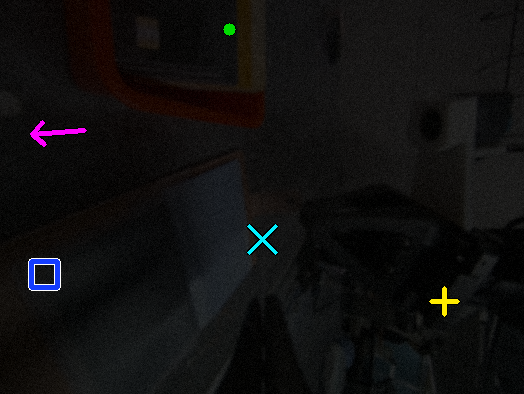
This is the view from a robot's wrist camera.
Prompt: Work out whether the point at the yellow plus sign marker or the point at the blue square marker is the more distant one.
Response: The point at the yellow plus sign marker.

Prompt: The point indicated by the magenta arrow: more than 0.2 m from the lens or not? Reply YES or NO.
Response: NO.

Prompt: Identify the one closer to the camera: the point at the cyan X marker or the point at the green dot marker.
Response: The point at the green dot marker.

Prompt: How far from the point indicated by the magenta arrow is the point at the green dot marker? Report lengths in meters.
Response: 0.090 m.

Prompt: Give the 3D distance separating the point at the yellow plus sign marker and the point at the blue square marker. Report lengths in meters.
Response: 0.204 m.

